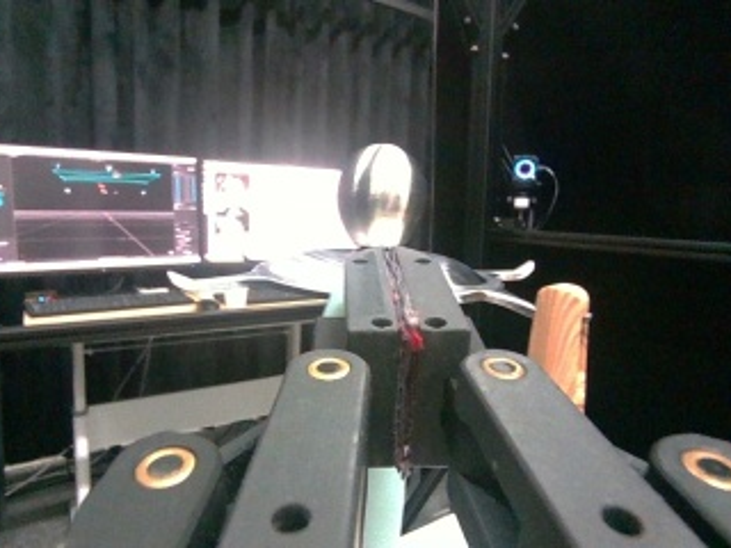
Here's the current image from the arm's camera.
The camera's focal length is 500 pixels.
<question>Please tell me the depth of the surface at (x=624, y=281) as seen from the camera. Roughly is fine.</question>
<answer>Looks like 1.3 m.</answer>
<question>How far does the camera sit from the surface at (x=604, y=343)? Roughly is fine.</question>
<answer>Somewhere near 1.3 m.</answer>
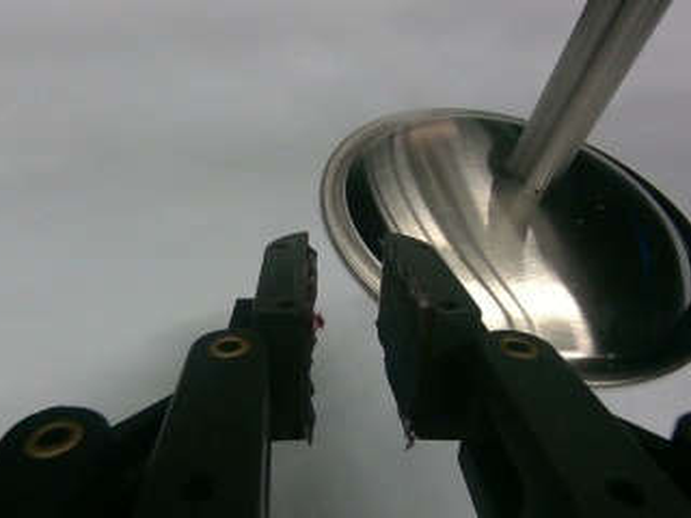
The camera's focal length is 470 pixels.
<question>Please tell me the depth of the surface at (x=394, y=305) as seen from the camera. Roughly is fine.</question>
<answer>Looks like 0.1 m.</answer>
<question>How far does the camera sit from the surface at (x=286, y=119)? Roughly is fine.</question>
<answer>Somewhere near 0.2 m.</answer>
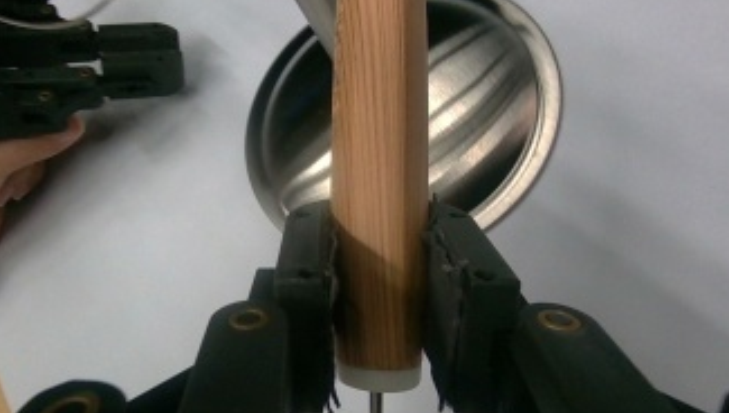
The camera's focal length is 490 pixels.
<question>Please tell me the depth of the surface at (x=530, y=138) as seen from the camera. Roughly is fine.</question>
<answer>Looks like 0.2 m.</answer>
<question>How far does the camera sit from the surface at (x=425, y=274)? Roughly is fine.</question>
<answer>Somewhere near 0.1 m.</answer>
